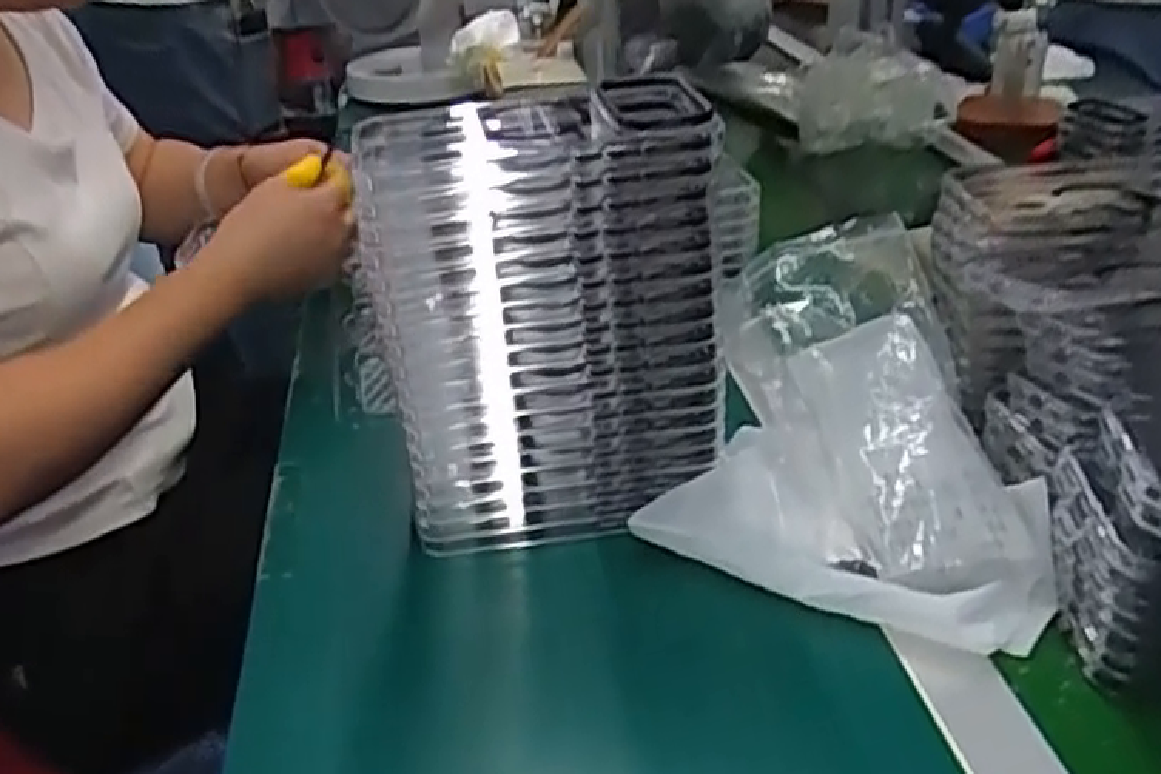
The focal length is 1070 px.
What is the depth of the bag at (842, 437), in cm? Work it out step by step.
Endpoints: (650, 502), (1025, 656)
Actual span ~ 21.5 cm
Apparent span = sqrt((1025 - 650)**2 + (656 - 502)**2) = 405 px
Distance from the camera = focal length * actual span / apparent span = 1070 * 21.5 / 405 = 56.8 cm
